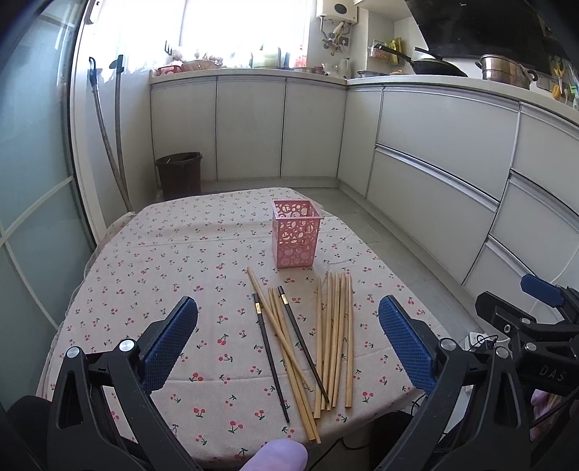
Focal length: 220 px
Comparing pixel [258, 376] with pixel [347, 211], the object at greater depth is pixel [347, 211].
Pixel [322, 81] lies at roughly 113.2 cm from the camera.
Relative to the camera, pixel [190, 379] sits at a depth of 20.6 cm.
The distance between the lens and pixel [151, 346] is 6.5 cm.
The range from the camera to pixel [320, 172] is 148.5 cm.
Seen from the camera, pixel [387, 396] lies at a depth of 19.8 cm.
